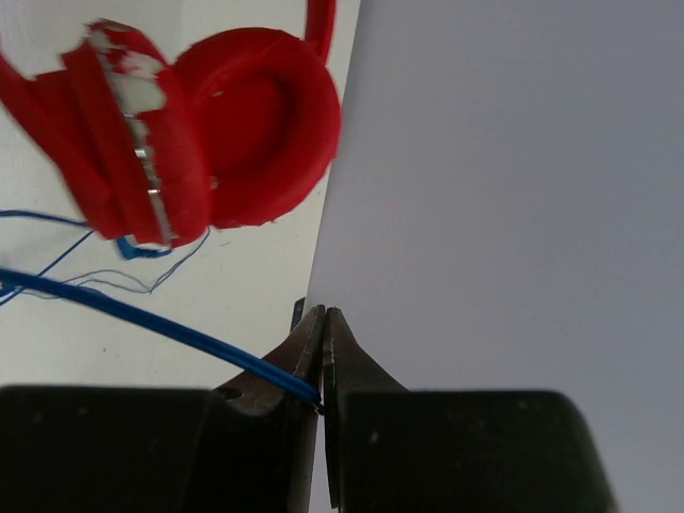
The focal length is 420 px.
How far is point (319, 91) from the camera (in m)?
0.18
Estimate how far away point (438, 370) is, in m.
0.72
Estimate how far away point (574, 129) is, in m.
0.53
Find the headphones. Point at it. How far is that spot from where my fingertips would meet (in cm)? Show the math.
Where the fingertips would meet: at (324, 309), depth: about 14.9 cm
Headphones: at (219, 138), depth: about 18.3 cm
Forward = object depth - fingertip depth = 18.3 - 14.9 = 3.4 cm
Right of the fingertips: about -4.8 cm
Down from the fingertips: about -7.1 cm
Distance = sqrt(forward^2 + right^2 + down^2) = sqrt(3.4^2 + (-4.8)^2 + (-7.1)^2) = 9.2 cm
